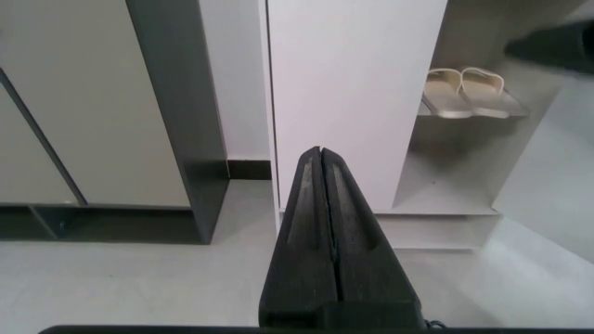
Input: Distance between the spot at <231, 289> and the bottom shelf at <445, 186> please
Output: About 521 mm.
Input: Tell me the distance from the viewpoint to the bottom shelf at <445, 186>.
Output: About 687 mm.
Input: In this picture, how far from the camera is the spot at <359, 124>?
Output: About 510 mm.
